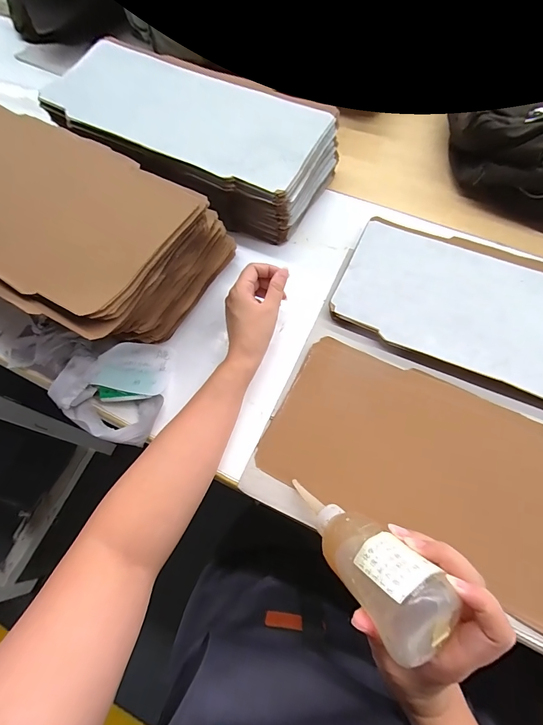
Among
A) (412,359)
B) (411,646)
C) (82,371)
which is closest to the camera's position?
(411,646)

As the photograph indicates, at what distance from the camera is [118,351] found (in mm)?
418

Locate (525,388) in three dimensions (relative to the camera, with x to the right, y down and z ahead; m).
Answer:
(0.290, 0.029, 0.396)

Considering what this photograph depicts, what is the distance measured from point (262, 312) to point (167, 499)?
0.215 m

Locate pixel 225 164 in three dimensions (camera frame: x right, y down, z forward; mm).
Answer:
(-61, -265, 464)

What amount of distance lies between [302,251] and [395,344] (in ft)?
0.640

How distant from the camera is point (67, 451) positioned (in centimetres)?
91.4

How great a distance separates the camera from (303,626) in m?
0.377

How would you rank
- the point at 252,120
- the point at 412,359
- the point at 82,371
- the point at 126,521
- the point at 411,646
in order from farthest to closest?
the point at 252,120 > the point at 412,359 > the point at 82,371 > the point at 126,521 > the point at 411,646

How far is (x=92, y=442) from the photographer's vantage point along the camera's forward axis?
3.138 feet

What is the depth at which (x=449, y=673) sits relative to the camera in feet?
0.779

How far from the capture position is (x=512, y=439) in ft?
1.267

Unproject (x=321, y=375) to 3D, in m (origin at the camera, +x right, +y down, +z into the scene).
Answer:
(0.062, 0.017, 0.426)

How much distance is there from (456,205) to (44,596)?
2.204 feet

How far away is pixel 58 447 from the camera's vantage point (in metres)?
0.899

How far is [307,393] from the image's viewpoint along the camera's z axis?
41.7cm

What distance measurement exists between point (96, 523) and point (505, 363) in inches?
18.25

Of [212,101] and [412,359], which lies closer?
[412,359]

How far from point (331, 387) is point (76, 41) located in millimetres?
915

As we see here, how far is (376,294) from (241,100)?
36.0cm

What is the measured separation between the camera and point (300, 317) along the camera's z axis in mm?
462

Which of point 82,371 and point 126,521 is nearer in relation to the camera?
point 126,521
